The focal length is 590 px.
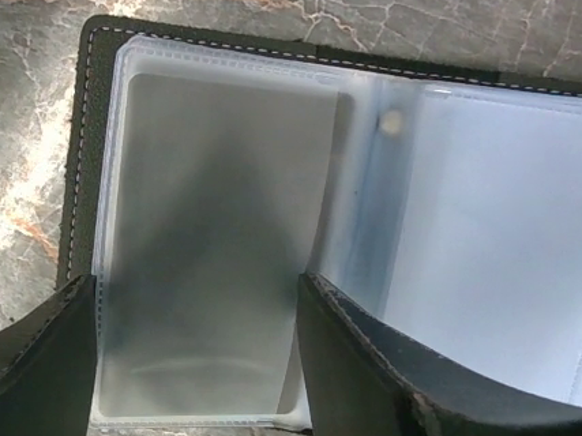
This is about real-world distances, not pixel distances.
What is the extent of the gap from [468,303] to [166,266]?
0.250 feet

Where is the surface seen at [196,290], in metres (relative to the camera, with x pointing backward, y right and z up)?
(-0.149, -0.024, -0.019)

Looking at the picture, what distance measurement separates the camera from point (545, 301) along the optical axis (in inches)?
6.18

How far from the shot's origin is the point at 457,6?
0.484ft

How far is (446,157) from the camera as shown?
148 mm

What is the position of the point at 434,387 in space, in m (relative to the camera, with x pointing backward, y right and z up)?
(-0.080, 0.018, -0.022)

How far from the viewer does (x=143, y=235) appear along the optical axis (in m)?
0.143

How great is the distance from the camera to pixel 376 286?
15.3 centimetres

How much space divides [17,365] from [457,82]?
0.118 m

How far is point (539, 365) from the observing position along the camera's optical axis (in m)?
0.161

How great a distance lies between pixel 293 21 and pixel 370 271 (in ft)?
0.214

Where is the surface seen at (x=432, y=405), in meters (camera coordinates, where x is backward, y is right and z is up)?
(-0.071, 0.016, -0.022)

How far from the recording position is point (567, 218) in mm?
153

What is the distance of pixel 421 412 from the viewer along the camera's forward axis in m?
0.069

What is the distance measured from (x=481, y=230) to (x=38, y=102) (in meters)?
0.117

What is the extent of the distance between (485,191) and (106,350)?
103 millimetres

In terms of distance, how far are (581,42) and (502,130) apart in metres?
0.028

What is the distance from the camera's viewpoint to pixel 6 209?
152 millimetres
